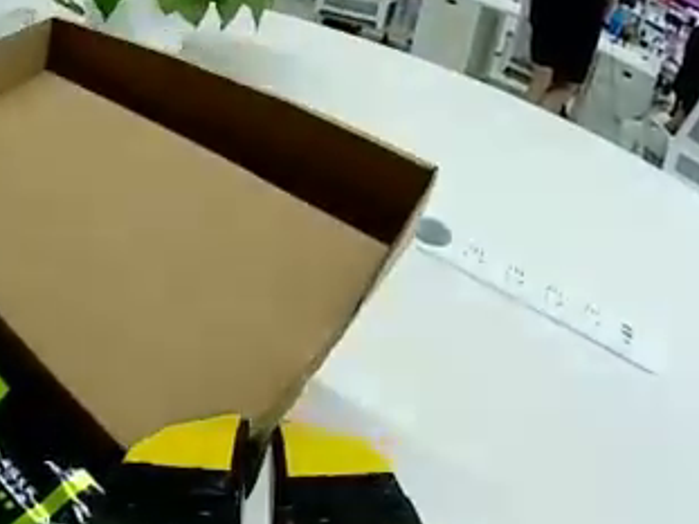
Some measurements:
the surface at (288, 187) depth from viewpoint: 22.7 centimeters
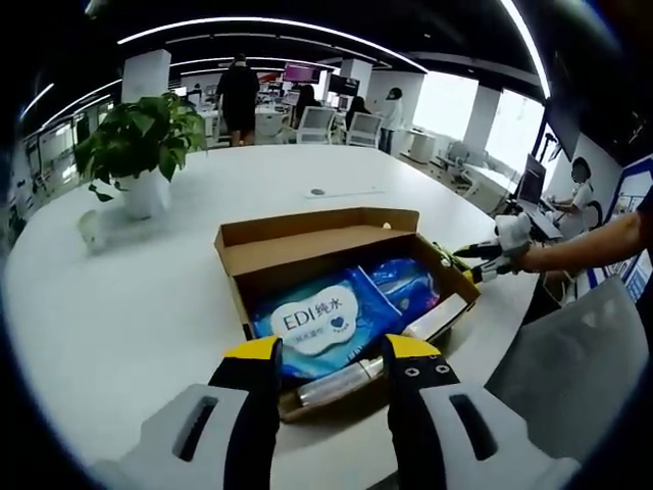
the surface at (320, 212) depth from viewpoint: 42.3 centimeters
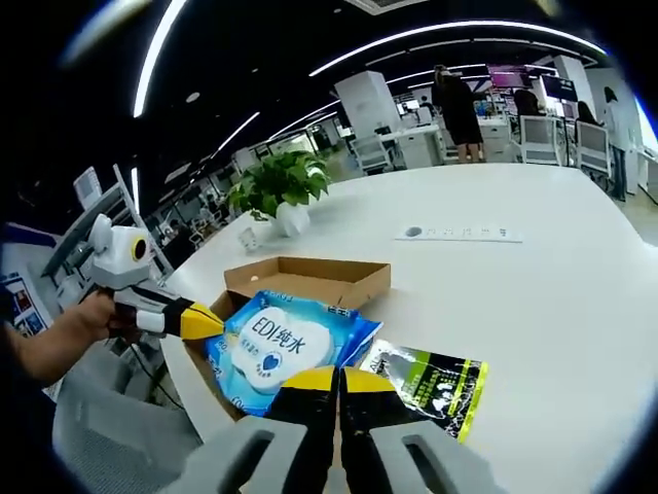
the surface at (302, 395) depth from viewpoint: 7.3 centimeters
